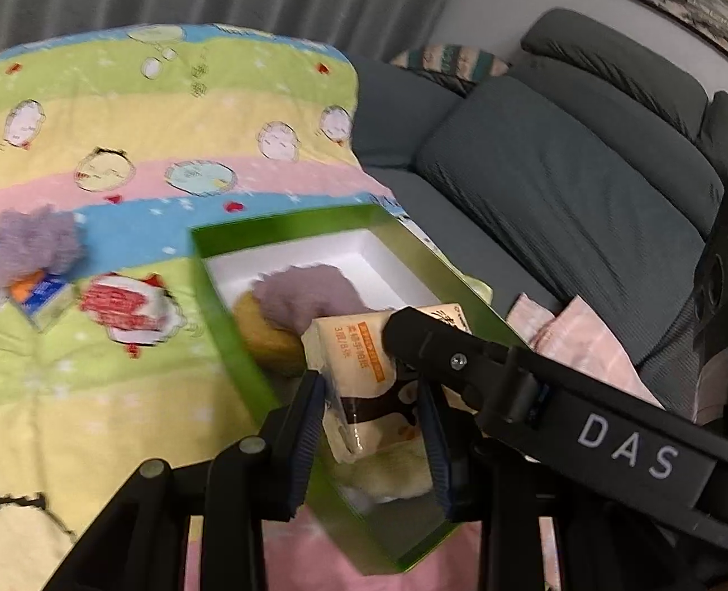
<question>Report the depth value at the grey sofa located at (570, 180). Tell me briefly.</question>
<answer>The grey sofa located at (570, 180) appears at a camera distance of 57.3 cm.</answer>
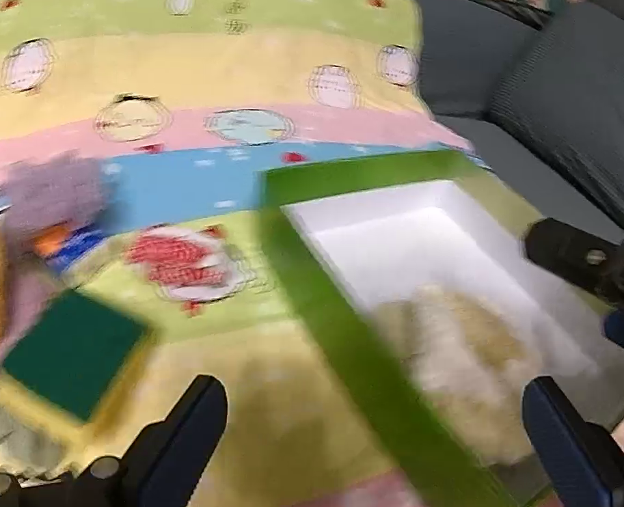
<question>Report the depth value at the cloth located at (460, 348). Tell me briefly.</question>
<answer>The cloth located at (460, 348) appears at a camera distance of 20.5 cm.</answer>
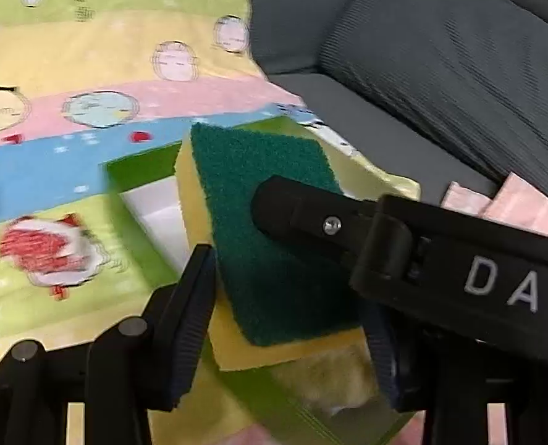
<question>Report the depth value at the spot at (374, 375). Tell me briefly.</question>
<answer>The spot at (374, 375) appears at a camera distance of 22.3 cm.</answer>
